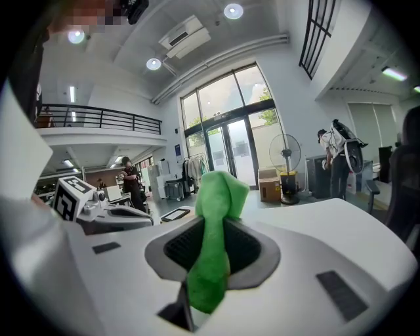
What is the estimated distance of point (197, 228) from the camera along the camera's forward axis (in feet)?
0.290

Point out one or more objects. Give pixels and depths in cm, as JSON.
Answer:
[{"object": "green cloth", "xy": [213, 223], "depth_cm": 9.7}]

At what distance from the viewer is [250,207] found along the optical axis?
6.759 ft

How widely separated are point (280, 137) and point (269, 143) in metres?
0.627

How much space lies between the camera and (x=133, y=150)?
4.178m

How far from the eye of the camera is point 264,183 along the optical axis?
2.148 meters

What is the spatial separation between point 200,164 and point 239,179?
141.7 centimetres

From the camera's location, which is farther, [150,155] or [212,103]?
[150,155]

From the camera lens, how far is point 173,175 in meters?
4.213

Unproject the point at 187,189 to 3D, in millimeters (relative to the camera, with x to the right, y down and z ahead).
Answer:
(-1037, 924, 3743)

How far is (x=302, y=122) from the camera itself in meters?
1.990

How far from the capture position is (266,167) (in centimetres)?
269.6

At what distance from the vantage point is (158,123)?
418.0cm

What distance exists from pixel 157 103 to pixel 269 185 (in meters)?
5.799

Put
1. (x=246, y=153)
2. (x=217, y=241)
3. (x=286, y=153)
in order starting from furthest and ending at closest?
(x=246, y=153), (x=286, y=153), (x=217, y=241)

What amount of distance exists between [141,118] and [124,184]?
312.4 cm

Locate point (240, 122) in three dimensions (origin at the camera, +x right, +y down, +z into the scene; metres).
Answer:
(0.891, -1.476, 3.087)

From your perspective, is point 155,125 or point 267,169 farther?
point 155,125
